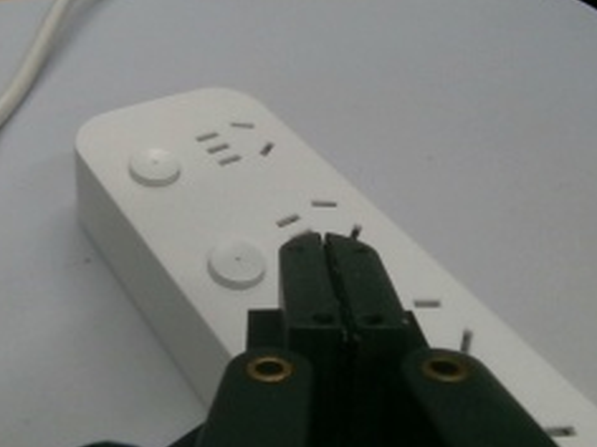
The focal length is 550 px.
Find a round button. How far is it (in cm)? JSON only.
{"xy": [236, 261], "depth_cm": 13.8}
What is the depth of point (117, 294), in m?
0.17
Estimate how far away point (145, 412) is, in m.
0.14
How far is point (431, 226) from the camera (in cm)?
20.8
